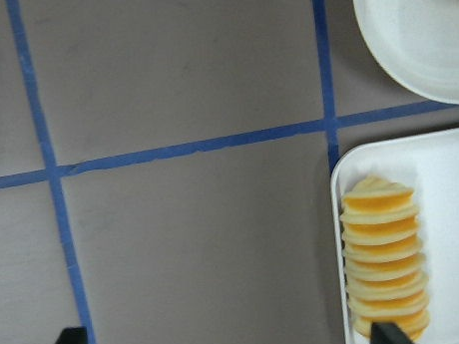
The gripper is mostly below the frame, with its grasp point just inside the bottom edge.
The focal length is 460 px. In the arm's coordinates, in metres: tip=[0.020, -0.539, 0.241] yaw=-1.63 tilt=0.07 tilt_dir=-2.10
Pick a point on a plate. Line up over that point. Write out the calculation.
Plate: at (456, 168)
Going straight down, the gripper lands at: (189, 195)
Error right in the picture ~ 0.236 m
Error up in the picture ~ 0.017 m
Picture right, in the arm's axes = (cos(yaw), sin(yaw)) = (cos(-1.63), sin(-1.63)) = (-0.059, -0.998)
Picture up, in the arm's axes = (-sin(yaw), cos(yaw)) = (0.998, -0.059)
Move = error right * picture right + error up * picture up = 0.236 * (-0.059, -0.998) + 0.017 * (0.998, -0.059) = (0.003, -0.237) m
New position = tip + move = (0.020, -0.539) + (0.003, -0.237) = (0.023, -0.776) m
Length of the move = sqrt(0.003**2 + (-0.237)**2) = 0.237 m
Lined up to begin with (within 0.02 m)? 0.237 >= 0.02, so no
